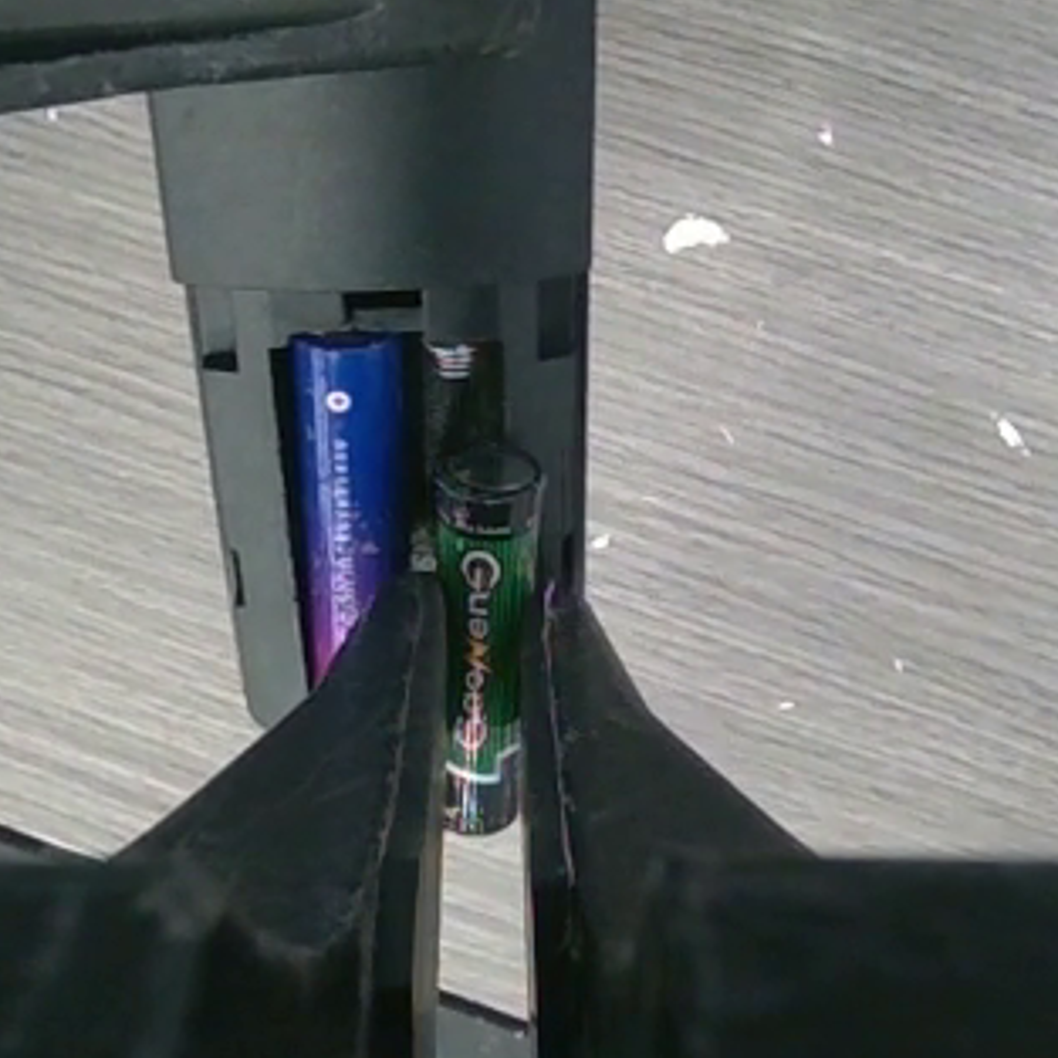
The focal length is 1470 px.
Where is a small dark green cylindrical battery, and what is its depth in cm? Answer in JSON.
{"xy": [485, 488], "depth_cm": 13.5}
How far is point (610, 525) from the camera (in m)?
0.277
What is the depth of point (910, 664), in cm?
27.7
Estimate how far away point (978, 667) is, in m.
0.275
